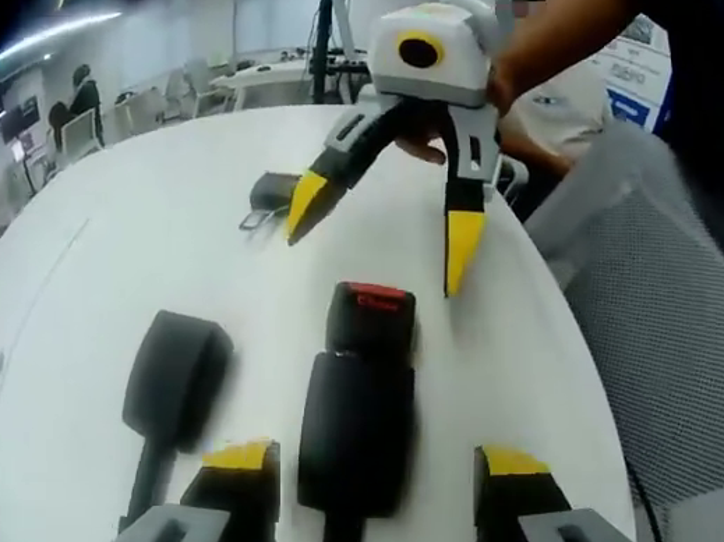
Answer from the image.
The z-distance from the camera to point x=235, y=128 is 0.503 m.
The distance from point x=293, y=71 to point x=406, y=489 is 2.055 m.
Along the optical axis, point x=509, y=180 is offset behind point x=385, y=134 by 0.580 m.
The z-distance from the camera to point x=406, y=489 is 0.119 m.
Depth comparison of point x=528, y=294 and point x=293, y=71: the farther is point x=293, y=71.
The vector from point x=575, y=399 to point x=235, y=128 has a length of 0.652 m.
